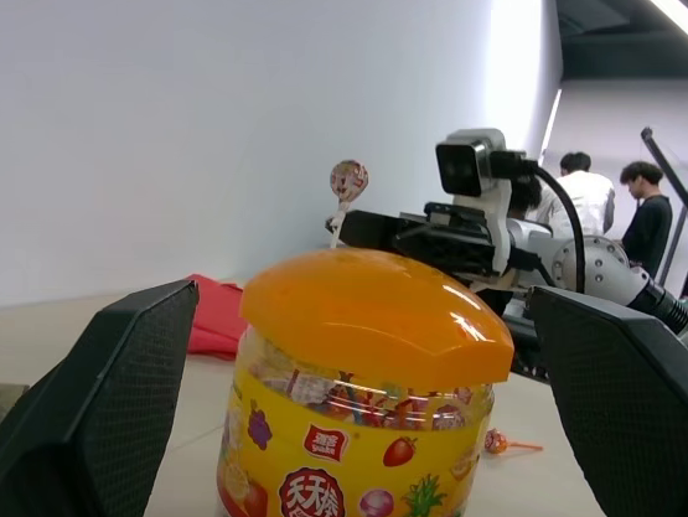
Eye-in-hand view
farther from lens, the spot at x=290, y=454 or the spot at x=146, y=417	the spot at x=290, y=454
distance between the spot at x=613, y=321 and the spot at x=404, y=446	14.0 centimetres
distance from camera to the spot at x=404, y=446	19.7 centimetres
the spot at x=388, y=335 distance to camera	19.3 centimetres
